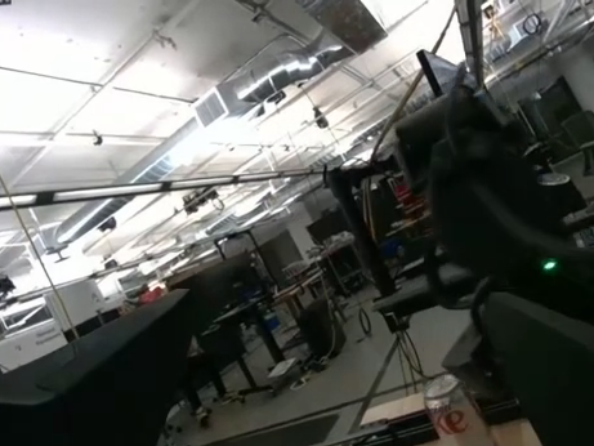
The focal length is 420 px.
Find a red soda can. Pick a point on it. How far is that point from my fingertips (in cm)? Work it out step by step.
Where the fingertips would meet: at (342, 309), depth ≈ 11.0 cm
Red soda can: at (452, 411), depth ≈ 54.5 cm
Forward = object depth - fingertip depth = 54.5 - 11.0 = 43.5 cm
Right of the fingertips ≈ 18.5 cm
Down from the fingertips ≈ 21.2 cm
Straight-line distance = √(forward² + right² + down²) = √(43.5² + 18.5² + 21.2²) = 51.8 cm
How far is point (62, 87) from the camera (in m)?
3.030
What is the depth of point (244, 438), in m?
3.467
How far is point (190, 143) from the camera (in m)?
4.128
